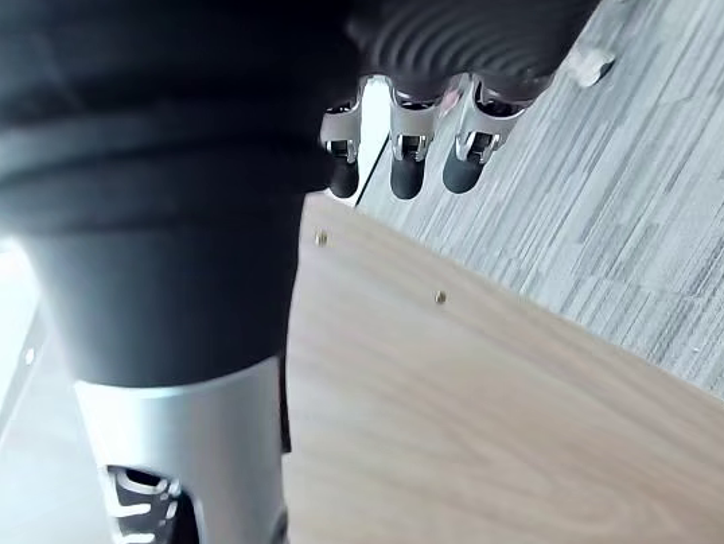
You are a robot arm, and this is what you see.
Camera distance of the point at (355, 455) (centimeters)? About 32 centimeters from the camera.
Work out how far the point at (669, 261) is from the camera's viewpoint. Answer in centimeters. Depth: 91 centimeters.
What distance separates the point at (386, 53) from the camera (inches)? That's 3 inches.
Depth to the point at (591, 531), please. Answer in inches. It's about 14 inches away.
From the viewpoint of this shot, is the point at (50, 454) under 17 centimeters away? No
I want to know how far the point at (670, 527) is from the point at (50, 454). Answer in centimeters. That's roughly 53 centimeters.
